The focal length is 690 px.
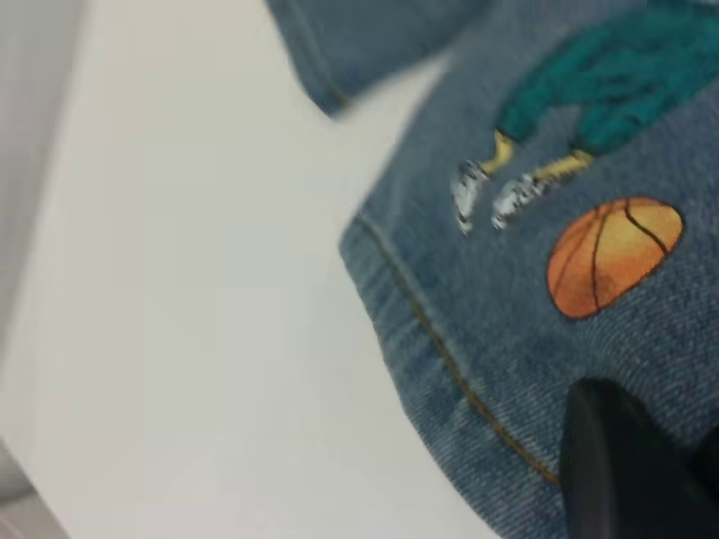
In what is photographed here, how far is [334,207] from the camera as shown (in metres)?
0.36

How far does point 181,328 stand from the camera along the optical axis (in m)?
0.43

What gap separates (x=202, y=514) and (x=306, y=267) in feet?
0.58

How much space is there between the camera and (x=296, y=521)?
0.39 meters

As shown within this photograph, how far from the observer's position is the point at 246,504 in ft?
1.34

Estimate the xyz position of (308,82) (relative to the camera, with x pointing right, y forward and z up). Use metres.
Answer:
(-0.031, 0.360, 0.102)

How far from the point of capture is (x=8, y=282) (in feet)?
1.77

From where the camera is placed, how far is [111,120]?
1.488ft

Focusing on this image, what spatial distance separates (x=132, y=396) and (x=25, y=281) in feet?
0.46

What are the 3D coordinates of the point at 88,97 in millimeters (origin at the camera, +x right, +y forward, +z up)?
(-187, 466, 121)

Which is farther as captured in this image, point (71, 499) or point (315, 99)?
point (71, 499)

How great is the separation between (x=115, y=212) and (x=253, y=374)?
15.4cm

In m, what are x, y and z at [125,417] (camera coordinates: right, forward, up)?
(-0.163, 0.468, -0.095)

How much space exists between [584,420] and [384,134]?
0.25 meters

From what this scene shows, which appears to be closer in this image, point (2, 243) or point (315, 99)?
point (315, 99)

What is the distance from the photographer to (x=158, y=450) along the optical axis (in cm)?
45.1

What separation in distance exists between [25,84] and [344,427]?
356mm

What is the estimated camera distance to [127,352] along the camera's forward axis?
462 millimetres

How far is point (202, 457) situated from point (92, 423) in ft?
0.36

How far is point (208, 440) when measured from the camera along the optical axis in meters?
0.42
